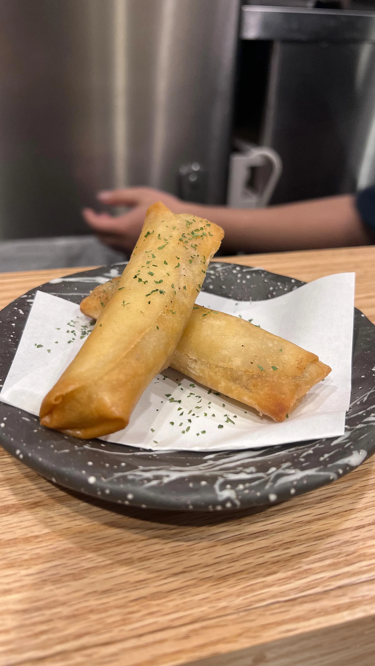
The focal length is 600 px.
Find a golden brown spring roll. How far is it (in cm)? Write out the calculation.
Position in the image: (237, 358)
Edges: (89, 296), (309, 388)
Size in the image = √((309 − 89)² + (388 − 296)²) = 238 px
Real size ≈ 10.5 cm
Distance = focal length × real size / size in the image = 600 × 10.5 / 238 = 26.5 cm
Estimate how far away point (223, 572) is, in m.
0.223
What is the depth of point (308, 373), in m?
0.258
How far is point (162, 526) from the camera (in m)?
0.233
